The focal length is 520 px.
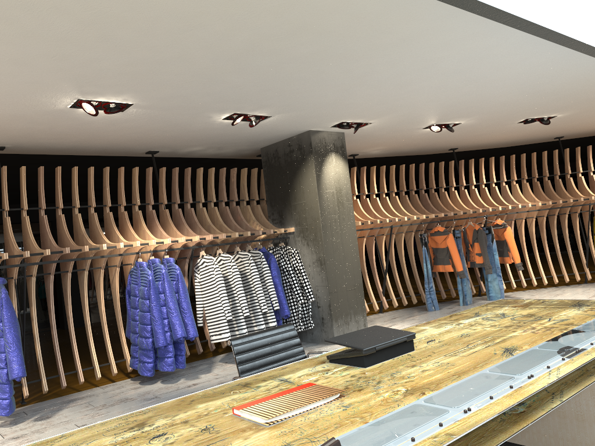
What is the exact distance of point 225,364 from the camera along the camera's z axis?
20.1 feet

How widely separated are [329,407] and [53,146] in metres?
5.35

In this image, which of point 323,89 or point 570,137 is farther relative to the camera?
point 570,137

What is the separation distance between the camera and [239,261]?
6.50 m

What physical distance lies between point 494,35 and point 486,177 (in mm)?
15187

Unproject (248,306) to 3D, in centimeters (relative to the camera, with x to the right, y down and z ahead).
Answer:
(-61, 114, 639)

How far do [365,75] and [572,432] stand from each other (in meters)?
3.23

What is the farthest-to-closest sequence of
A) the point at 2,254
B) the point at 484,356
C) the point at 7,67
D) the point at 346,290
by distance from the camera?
1. the point at 346,290
2. the point at 2,254
3. the point at 7,67
4. the point at 484,356

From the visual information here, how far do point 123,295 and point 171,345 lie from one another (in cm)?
819

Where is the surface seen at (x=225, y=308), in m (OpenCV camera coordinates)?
(-0.81, 1.07, 5.82)

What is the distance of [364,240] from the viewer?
8644 millimetres

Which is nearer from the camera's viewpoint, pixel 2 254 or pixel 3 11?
pixel 3 11

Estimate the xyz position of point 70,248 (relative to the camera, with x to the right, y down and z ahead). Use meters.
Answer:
(-2.50, 0.38, 5.65)

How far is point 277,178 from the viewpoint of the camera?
7.27m

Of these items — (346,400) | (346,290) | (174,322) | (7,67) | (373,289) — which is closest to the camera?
(346,400)

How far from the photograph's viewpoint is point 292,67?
14.0 ft

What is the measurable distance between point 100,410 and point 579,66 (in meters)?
5.74

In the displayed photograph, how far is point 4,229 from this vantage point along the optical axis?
5.61 m

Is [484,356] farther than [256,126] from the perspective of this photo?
No

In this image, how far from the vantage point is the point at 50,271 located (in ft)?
18.5

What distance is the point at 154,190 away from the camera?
463 inches

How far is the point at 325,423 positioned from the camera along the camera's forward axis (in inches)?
64.3

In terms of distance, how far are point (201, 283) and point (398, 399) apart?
471 centimetres
